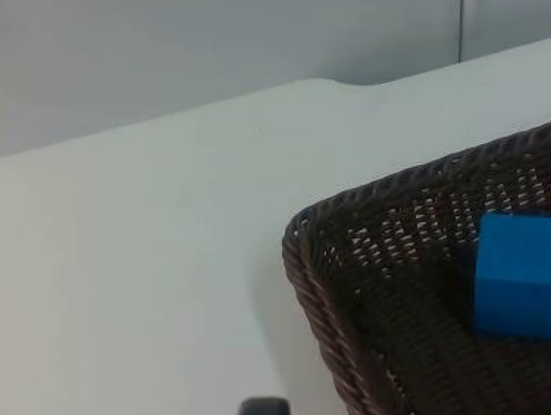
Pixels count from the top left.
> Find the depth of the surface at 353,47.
~711 mm
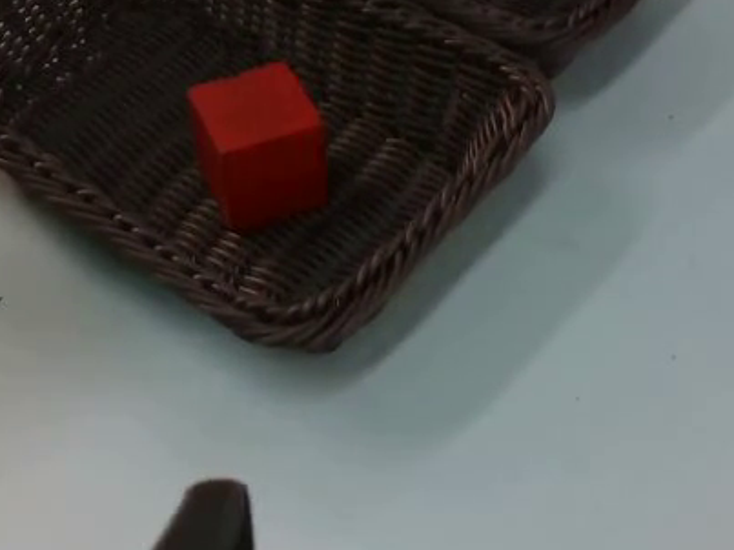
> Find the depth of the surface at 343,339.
~436 mm
